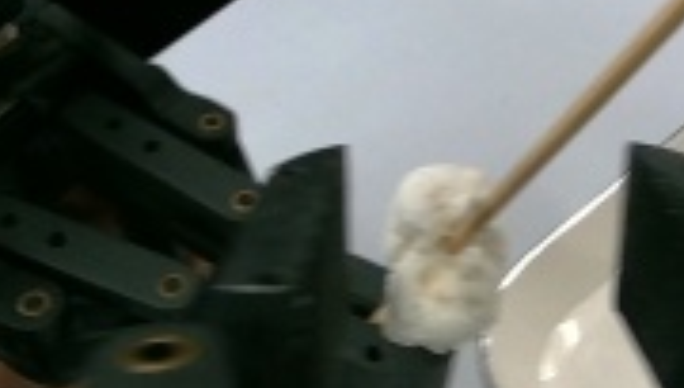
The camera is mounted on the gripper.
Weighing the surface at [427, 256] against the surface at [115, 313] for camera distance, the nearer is the surface at [427, 256].
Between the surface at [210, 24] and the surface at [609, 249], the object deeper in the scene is the surface at [210, 24].
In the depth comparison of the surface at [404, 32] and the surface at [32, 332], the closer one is the surface at [32, 332].
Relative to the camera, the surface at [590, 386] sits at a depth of 18.5 cm.
